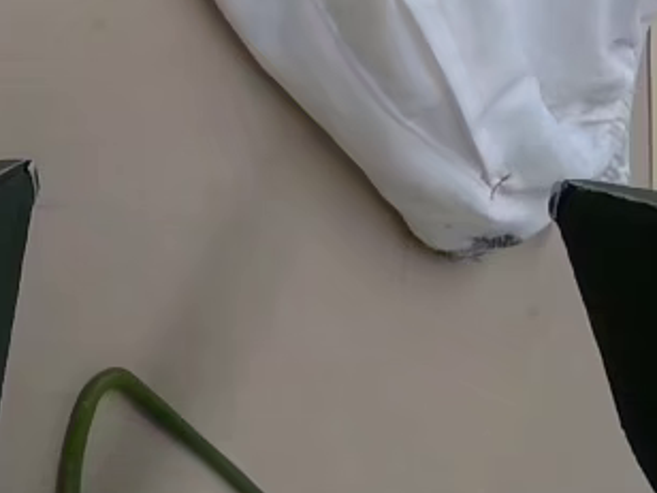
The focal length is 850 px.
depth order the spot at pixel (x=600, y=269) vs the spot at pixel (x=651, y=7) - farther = spot at pixel (x=651, y=7)
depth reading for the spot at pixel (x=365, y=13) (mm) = 197
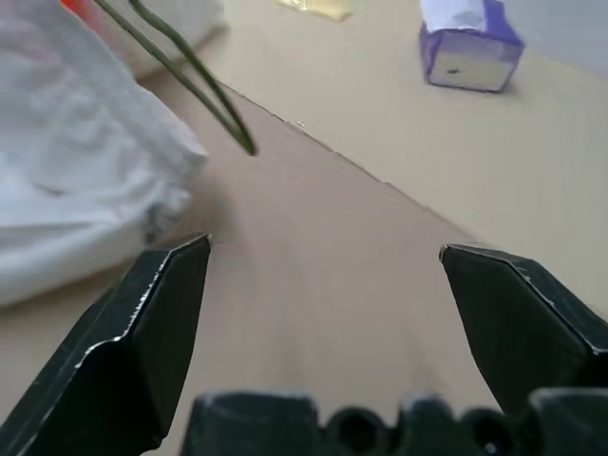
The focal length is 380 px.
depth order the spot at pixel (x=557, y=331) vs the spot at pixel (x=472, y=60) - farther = spot at pixel (x=472, y=60)
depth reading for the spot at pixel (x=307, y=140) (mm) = 346
